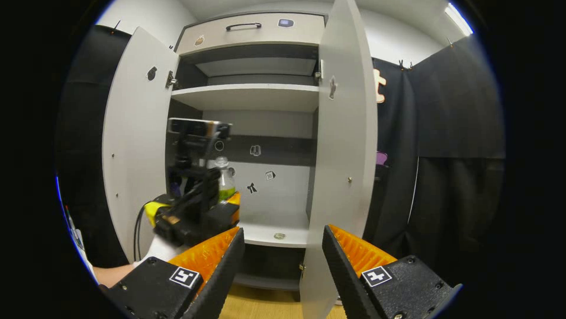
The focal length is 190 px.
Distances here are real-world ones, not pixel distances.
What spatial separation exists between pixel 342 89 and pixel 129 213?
1.929ft

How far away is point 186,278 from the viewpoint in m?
0.064

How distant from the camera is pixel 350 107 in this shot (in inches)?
9.21

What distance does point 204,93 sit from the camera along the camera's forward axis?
502mm

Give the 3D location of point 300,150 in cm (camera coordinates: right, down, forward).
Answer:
(6.7, -4.0, 72.1)

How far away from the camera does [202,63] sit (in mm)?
589

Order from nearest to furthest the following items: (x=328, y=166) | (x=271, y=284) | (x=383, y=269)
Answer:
(x=383, y=269) → (x=328, y=166) → (x=271, y=284)

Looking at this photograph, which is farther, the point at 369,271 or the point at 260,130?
the point at 260,130

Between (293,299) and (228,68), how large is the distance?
102.3 centimetres

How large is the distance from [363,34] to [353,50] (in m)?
0.033

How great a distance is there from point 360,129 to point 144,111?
0.534 meters

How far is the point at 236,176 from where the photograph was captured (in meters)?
0.752

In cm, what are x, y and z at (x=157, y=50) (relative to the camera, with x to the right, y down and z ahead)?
(-37.9, -37.5, 38.1)

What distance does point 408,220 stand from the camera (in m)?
0.982

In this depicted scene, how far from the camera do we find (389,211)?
0.983 m

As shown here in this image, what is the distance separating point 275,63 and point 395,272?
70.5 cm

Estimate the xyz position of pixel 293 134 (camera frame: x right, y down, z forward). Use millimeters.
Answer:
(40, -108, 721)

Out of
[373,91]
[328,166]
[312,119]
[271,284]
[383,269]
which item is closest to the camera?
[383,269]

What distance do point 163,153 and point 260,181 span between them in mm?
389

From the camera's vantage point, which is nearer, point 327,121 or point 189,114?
point 327,121

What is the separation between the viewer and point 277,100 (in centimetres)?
55.1

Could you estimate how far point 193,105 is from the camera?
65.0 centimetres

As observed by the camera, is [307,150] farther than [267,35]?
Yes
